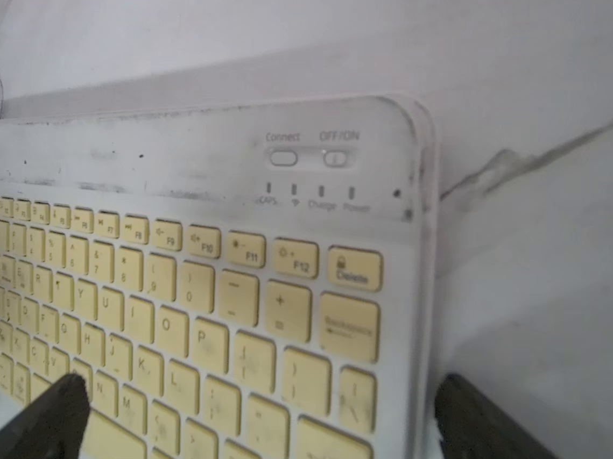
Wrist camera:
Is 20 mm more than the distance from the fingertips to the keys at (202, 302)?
nope
